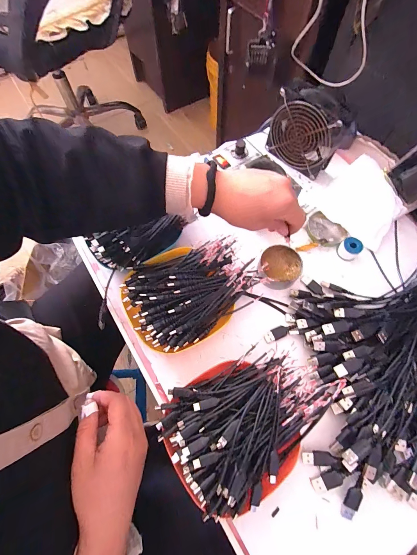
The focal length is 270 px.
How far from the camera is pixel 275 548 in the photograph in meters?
0.28

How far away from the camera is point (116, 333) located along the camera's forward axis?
2.349 ft

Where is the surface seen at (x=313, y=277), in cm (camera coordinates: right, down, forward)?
(16.2, 0.0, 40.9)

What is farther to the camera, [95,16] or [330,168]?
[95,16]

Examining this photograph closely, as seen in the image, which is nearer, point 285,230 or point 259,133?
point 285,230

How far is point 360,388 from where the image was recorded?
12.61 inches

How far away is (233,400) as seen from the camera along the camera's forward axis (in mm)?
295

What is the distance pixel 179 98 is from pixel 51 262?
3.261ft

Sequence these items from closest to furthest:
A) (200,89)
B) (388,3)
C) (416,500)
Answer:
(416,500) < (388,3) < (200,89)

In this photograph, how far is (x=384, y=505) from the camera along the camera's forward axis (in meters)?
0.30

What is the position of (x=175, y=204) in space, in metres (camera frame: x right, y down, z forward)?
(-0.035, -0.079, 0.288)

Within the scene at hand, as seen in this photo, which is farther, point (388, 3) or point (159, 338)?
point (388, 3)

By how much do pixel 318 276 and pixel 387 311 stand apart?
0.10 m

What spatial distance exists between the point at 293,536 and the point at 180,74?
4.601 feet

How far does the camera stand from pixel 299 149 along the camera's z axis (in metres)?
0.47

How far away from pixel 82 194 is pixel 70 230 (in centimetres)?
5.6

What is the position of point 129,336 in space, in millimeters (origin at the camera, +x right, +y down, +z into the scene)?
(-110, 82, 370)

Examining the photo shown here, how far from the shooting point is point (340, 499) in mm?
294

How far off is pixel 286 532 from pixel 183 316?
261 millimetres

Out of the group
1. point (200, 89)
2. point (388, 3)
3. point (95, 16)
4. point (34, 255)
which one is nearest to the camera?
point (388, 3)

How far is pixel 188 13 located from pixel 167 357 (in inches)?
41.55

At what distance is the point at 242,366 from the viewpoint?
327mm

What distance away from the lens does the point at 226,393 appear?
29.9 cm
